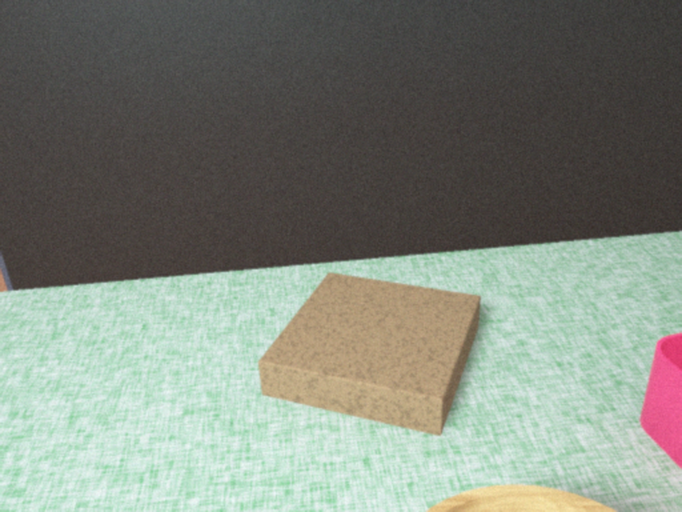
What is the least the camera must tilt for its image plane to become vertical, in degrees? 28
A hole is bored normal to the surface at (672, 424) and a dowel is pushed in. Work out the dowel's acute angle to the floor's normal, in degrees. 90
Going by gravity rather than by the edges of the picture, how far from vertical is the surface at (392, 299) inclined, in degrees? 90
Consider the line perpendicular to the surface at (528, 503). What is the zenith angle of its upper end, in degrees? 88
